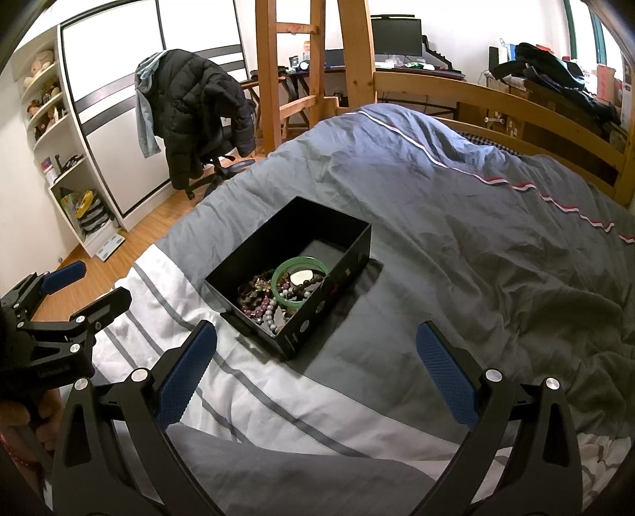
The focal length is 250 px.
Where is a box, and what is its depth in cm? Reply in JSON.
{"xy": [307, 228], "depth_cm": 36.5}
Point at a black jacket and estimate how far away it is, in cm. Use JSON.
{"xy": [193, 92], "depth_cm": 91.3}
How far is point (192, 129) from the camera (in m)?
1.062
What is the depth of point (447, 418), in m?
0.168
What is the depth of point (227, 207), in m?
0.376
